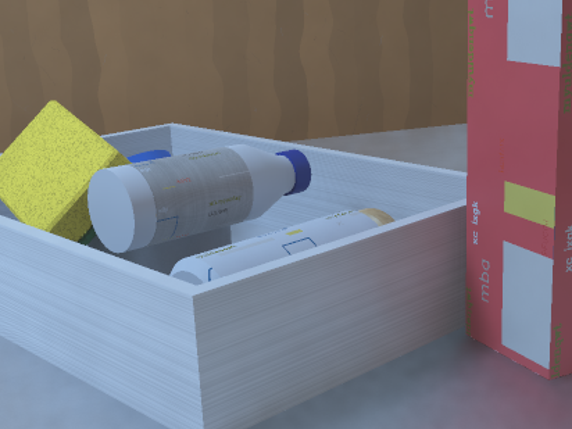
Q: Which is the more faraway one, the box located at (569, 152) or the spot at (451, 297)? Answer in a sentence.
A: The spot at (451, 297) lies farther out.
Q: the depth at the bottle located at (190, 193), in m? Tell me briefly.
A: Estimated at 0.565 m.
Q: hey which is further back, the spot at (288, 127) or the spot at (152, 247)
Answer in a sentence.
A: It would be the spot at (288, 127).
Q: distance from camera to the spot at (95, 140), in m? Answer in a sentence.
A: The spot at (95, 140) sits about 0.601 m away.
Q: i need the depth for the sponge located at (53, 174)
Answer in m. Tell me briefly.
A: Somewhere near 0.607 m.
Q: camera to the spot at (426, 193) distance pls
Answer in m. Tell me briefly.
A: Approximately 0.634 m.
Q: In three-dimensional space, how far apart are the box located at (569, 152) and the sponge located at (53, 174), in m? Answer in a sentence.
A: The distance is about 0.324 m.
